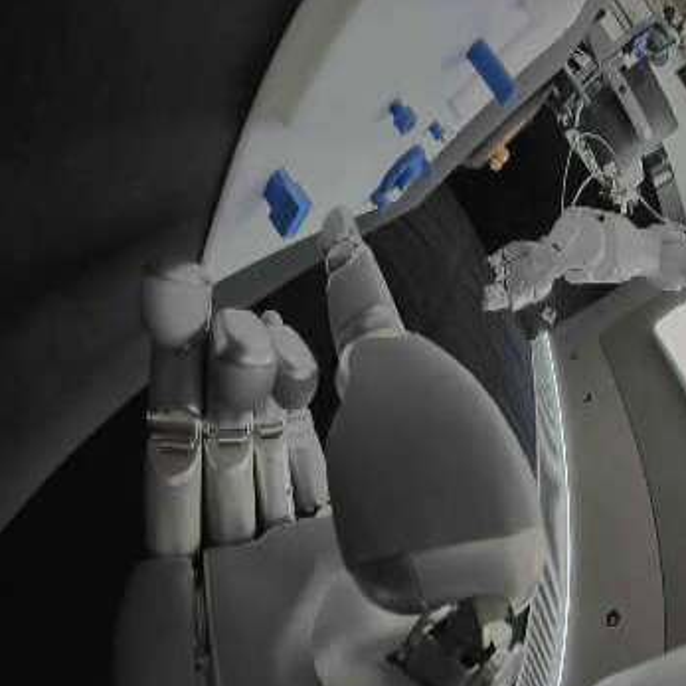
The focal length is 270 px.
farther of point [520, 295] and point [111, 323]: Point [520, 295].
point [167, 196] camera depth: 9.3 cm.
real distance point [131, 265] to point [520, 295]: 50.0 cm.
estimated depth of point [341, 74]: 8.3 cm.
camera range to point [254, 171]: 11.5 cm.
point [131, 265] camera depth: 10.2 cm.
